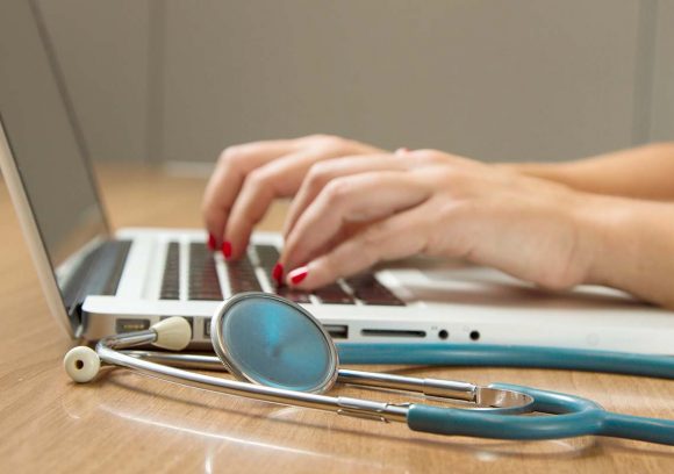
closer to camera (the laptop trackpad vs the stethoscope chest piece):
stethoscope chest piece
length of the stethoscope chest piece (inches):
1.7
physical length of the laptop trackpad (inches):
4.4
closer to camera (the stethoscope metal stem at (375, 382) vs the laptop keyboard):
stethoscope metal stem
